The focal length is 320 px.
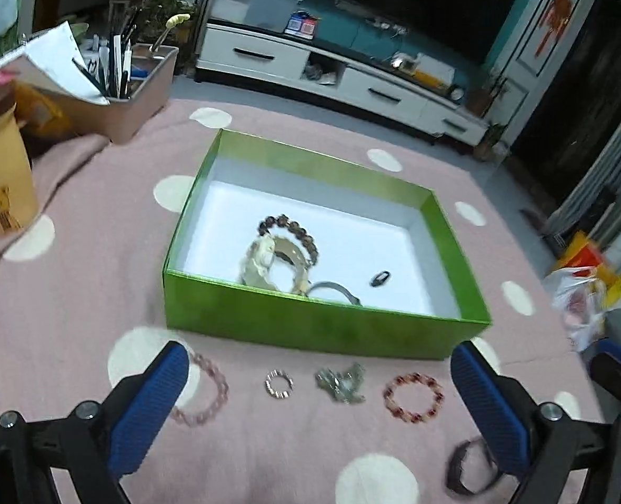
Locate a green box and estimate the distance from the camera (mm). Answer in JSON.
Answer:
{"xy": [318, 325], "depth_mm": 238}

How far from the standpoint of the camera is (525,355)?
0.354m

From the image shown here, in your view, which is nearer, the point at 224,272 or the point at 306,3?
the point at 224,272

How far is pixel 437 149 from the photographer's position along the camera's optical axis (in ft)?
7.161

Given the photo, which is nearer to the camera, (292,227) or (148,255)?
(148,255)

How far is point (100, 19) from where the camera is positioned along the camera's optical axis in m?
2.226

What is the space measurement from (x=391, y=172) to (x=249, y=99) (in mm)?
1396

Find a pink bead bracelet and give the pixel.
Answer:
(206,396)

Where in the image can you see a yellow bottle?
(0, 170)

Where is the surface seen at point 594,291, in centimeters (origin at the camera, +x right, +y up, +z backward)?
(103.3, -14.5, -83.0)

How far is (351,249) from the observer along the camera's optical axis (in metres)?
0.379

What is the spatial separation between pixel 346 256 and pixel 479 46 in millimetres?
2407

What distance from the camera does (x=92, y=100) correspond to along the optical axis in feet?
0.976

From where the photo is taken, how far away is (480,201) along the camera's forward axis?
25.32 inches

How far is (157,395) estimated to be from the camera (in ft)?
0.271

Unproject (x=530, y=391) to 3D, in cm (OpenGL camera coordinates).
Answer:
(27.9, -17.8, -31.3)

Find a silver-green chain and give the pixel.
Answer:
[342,382]

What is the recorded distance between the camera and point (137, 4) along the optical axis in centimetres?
125.8

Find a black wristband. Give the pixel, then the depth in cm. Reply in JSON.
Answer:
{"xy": [468, 469], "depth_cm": 22.5}

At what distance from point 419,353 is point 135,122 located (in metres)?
0.459

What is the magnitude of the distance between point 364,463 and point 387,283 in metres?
0.201

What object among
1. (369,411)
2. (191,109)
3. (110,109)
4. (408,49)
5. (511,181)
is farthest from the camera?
(511,181)

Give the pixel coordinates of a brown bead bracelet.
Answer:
(289,232)
